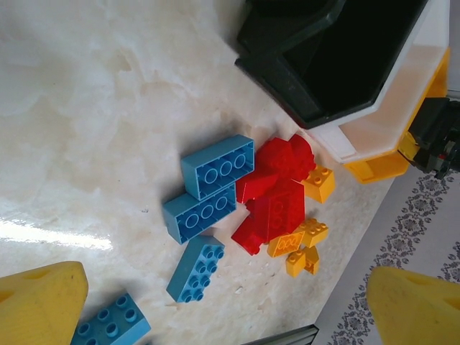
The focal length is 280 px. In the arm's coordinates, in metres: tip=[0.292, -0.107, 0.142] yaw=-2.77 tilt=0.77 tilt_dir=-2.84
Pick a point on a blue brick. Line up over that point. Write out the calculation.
Blue brick: pixel (203, 251)
Where the gripper would land: (83, 158)
Gap right in the image ≈ 0.075 m
Gap up in the image ≈ -0.114 m
Image right, in the arm's axes = (cos(yaw), sin(yaw)) = (cos(-2.77), sin(-2.77)) = (-0.932, -0.363)
Image up, in the arm's axes = (-sin(yaw), cos(yaw)) = (0.363, -0.932)
Move = gap right * image right + gap up * image up = 0.075 * (-0.932, -0.363) + (-0.114) * (0.363, -0.932) = (-0.111, 0.079) m
Target = tip + move = (0.292, -0.107) + (-0.111, 0.079) = (0.181, -0.028) m
Length of the move = sqrt((-0.111)^2 + 0.079^2) = 0.136 m
Lined up before the move (within 0.02 m)? 0.136 >= 0.02, so no
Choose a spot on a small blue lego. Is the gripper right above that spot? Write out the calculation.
Small blue lego: pixel (120, 323)
Where the gripper would land: (83, 158)
Gap right in the image ≈ -0.011 m, ignoring height (the point only appears right of the landing spot because of the viewpoint)
Gap up in the image ≈ -0.134 m
Image right, in the arm's axes = (cos(yaw), sin(yaw)) = (cos(-2.77), sin(-2.77)) = (-0.932, -0.363)
Image up, in the arm's axes = (-sin(yaw), cos(yaw)) = (0.363, -0.932)
Move = gap right * image right + gap up * image up = -0.011 * (-0.932, -0.363) + (-0.134) * (0.363, -0.932) = (-0.038, 0.129) m
Target = tip + move = (0.292, -0.107) + (-0.038, 0.129) = (0.254, 0.022) m
Length of the move = sqrt((-0.038)^2 + 0.129^2) = 0.134 m
Lined up (within 0.02 m)? 0.134 >= 0.02, so no
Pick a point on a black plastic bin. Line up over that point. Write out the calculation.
Black plastic bin: pixel (325, 64)
Where the gripper would land: (83, 158)
Gap right in the image ≈ 0.227 m
Gap up in the image ≈ 0.038 m
Image right, in the arm's axes = (cos(yaw), sin(yaw)) = (cos(-2.77), sin(-2.77)) = (-0.932, -0.363)
Image up, in the arm's axes = (-sin(yaw), cos(yaw)) = (0.363, -0.932)
Move = gap right * image right + gap up * image up = 0.227 * (-0.932, -0.363) + 0.038 * (0.363, -0.932) = (-0.198, -0.118) m
Target = tip + move = (0.292, -0.107) + (-0.198, -0.118) = (0.094, -0.225) m
Length of the move = sqrt((-0.198)^2 + (-0.118)^2) = 0.230 m
Lined up before the move (within 0.02 m)? 0.230 >= 0.02, so no
